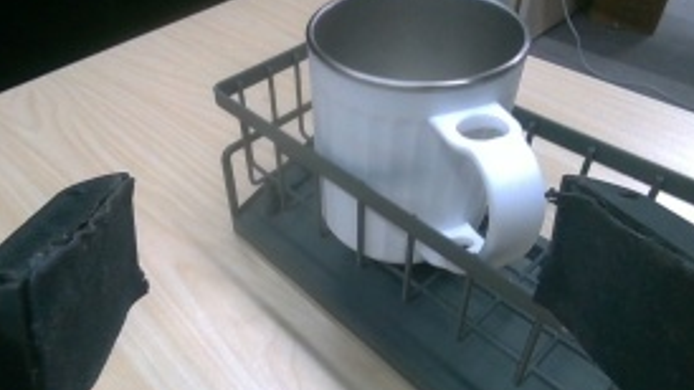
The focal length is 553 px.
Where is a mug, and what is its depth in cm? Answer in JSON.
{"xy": [401, 128], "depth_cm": 19.8}
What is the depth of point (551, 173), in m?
0.372
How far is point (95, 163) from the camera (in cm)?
40.5
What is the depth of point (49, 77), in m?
0.508
